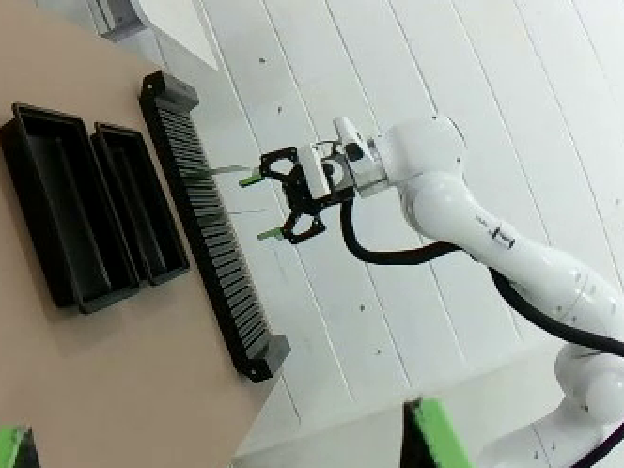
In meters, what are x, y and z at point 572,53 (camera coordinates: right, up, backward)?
(0.857, 0.576, -2.053)

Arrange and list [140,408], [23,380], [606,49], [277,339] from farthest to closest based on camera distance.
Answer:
[606,49] → [277,339] → [140,408] → [23,380]

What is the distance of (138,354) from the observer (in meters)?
0.665

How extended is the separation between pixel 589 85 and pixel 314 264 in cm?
106.5

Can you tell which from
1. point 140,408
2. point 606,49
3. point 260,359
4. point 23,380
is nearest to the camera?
point 23,380

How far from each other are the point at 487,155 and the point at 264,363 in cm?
134.5

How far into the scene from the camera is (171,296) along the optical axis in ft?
2.668

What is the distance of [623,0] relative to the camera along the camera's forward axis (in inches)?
79.53

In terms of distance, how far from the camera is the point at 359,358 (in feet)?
7.047

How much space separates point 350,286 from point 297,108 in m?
0.593

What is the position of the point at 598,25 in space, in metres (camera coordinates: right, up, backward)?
(0.957, 0.673, -2.037)

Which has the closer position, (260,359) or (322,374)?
(260,359)

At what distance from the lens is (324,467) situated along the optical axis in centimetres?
216.2

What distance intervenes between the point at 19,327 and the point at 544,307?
2.420ft

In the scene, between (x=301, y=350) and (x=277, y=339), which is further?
(x=301, y=350)

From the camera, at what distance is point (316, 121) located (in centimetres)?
214.7

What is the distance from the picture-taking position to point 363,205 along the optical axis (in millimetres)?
2131

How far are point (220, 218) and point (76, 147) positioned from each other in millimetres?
451

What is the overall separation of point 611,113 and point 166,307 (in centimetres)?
176.3

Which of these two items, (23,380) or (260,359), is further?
(260,359)

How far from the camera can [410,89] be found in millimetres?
2106

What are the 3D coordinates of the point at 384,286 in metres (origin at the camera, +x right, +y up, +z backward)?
(0.229, -0.165, -2.129)

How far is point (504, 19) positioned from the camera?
6.809 ft
